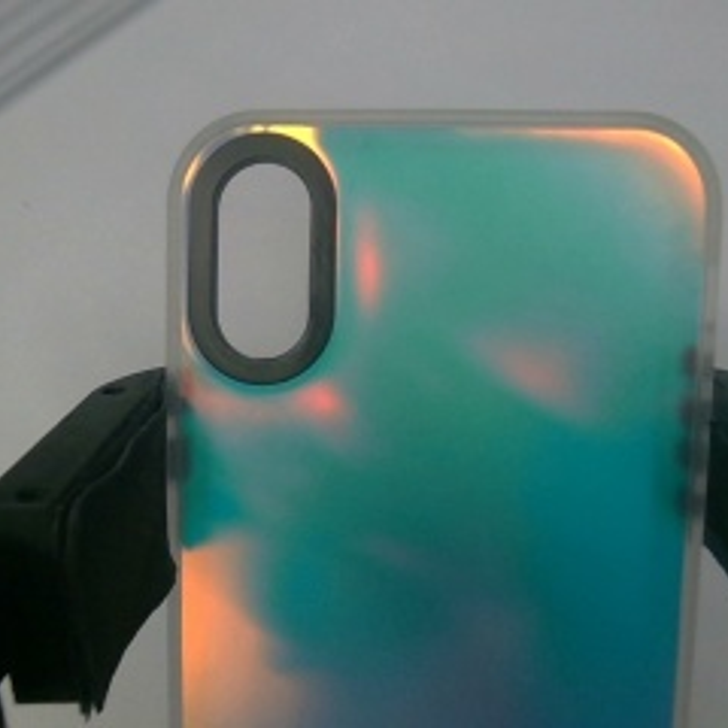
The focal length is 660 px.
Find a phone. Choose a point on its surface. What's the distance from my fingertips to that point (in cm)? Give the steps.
Where the fingertips would meet: pixel (420, 402), depth ≈ 11.2 cm
Phone: pixel (438, 465), depth ≈ 8.0 cm
Ahead = object depth - fingertip depth = 8.0 - 11.2 = -3.2 cm
Right of the fingertips ≈ 0.0 cm
Down from the fingertips ≈ 0.6 cm
Total distance = √(ahead² + right² + down²) = √((-3.2)² + 0.0² + 0.6²) = 3.3 cm
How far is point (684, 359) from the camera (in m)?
0.078
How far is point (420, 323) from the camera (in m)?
0.078
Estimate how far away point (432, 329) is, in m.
0.078
